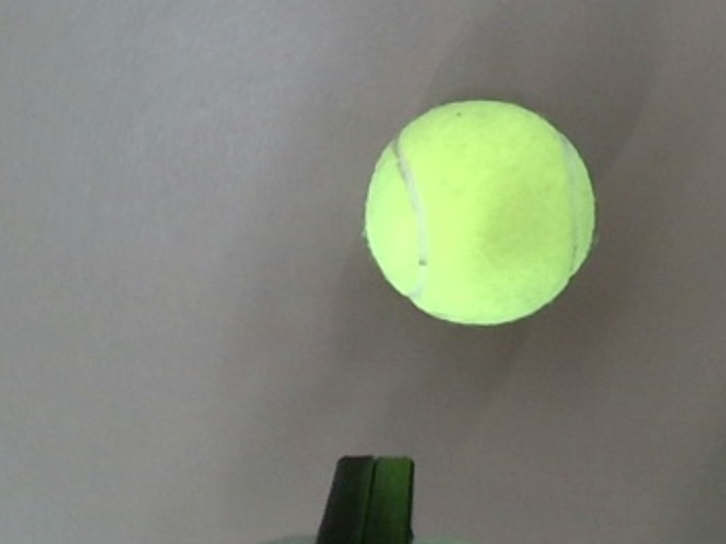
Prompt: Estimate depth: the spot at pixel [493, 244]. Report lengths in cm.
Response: approx. 21.1 cm

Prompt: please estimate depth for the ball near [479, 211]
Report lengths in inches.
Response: approx. 8.3 in

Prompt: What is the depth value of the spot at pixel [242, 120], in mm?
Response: approx. 252 mm

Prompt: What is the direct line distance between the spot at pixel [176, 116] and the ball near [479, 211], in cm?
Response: approx. 10.4 cm

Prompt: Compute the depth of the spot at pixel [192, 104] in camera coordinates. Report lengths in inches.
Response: approx. 9.9 in

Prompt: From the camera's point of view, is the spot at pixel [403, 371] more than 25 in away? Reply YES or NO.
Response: NO

